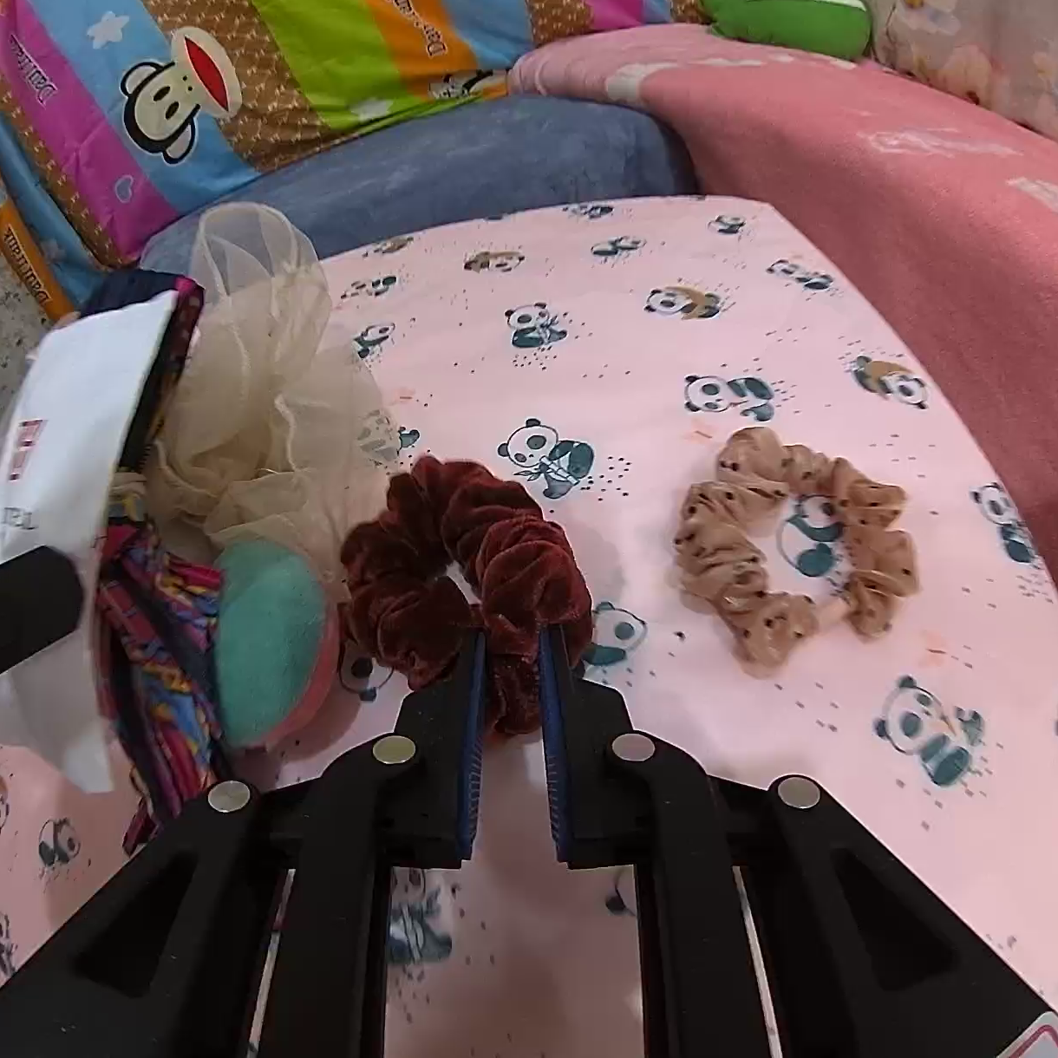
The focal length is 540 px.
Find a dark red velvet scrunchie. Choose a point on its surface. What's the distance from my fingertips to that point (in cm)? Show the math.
Where the fingertips would meet: pixel (518, 662), depth ≈ 12.9 cm
Dark red velvet scrunchie: pixel (464, 538), depth ≈ 13.9 cm
Ahead = object depth - fingertip depth = 13.9 - 12.9 = 1.0 cm
Right of the fingertips ≈ -1.4 cm
Down from the fingertips ≈ -3.0 cm
Straight-line distance = √(ahead² + right² + down²) = √(1.0² + (-1.4)² + (-3.0)²) = 3.5 cm
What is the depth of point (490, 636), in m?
0.121
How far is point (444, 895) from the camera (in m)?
0.109
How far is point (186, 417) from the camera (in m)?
0.149
